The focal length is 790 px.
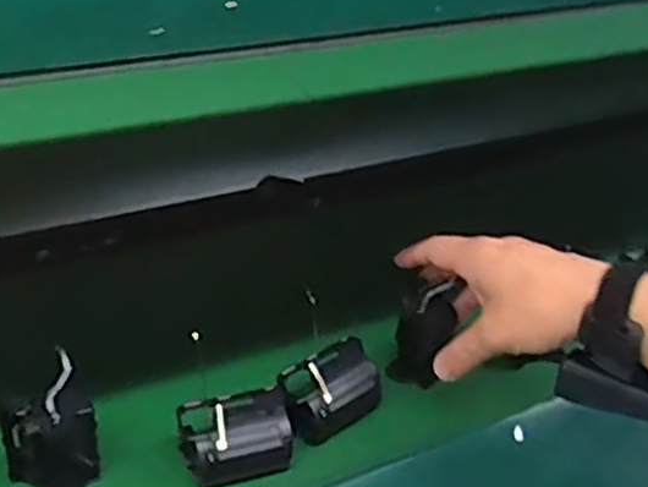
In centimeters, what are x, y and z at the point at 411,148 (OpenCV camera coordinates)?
(10.9, -11.8, 98.6)

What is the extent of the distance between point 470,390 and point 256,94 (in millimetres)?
550

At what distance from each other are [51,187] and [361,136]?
36.9cm

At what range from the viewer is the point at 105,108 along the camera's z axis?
3.042 ft

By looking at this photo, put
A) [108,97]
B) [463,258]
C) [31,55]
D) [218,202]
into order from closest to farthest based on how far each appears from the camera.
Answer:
[463,258] < [218,202] < [108,97] < [31,55]

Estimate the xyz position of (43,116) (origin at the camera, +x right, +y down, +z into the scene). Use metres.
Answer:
(-0.318, -0.143, 0.899)

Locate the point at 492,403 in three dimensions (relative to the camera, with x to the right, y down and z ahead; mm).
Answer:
(122, 116, 574)

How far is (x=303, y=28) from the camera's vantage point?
1.198 metres

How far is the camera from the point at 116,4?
1155mm

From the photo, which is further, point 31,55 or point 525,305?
point 31,55

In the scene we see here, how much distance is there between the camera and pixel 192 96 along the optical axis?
0.964 metres

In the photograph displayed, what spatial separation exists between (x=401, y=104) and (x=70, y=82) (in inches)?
15.77

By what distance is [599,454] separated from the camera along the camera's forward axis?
539 mm

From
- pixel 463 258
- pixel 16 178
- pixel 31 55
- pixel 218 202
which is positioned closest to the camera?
pixel 463 258

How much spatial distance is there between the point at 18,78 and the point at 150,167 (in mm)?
190

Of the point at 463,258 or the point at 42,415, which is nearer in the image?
the point at 42,415

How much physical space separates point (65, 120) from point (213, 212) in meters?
0.258

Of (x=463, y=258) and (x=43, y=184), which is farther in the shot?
(x=43, y=184)

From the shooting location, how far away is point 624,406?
489 mm

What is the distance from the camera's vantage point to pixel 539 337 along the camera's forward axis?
477mm

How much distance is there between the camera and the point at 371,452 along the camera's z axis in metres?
0.536

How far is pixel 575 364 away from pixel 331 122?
0.549 m

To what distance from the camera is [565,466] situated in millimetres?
531
